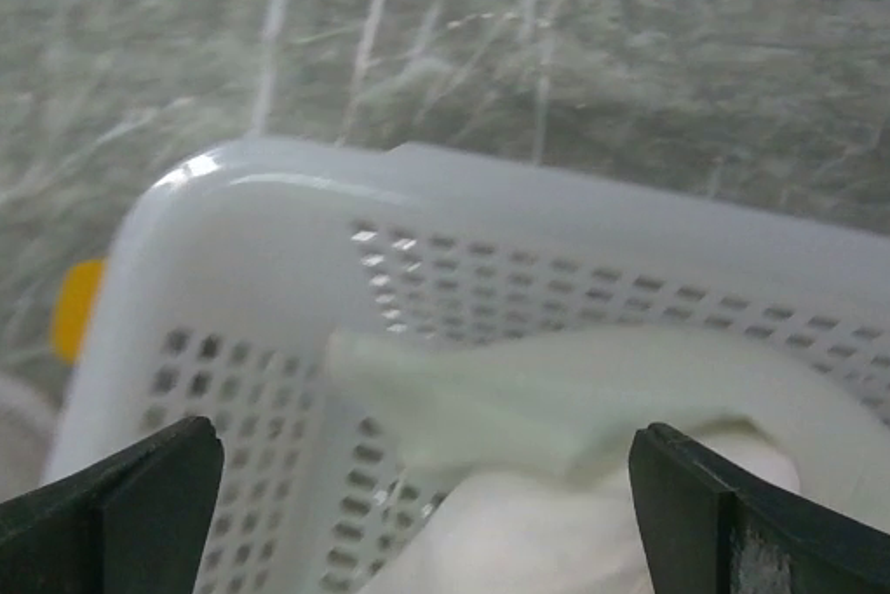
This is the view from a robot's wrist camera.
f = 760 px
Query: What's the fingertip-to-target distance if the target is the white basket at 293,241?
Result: 7.4 cm
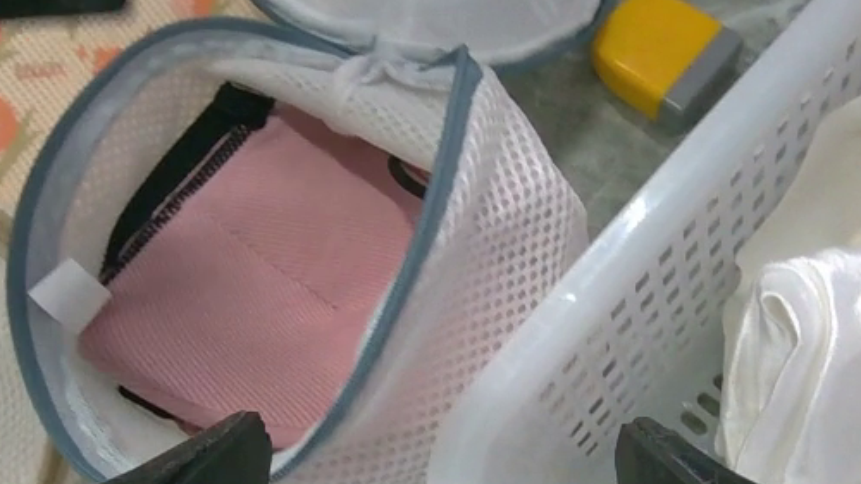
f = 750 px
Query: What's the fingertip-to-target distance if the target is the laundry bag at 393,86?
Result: 14.4 cm
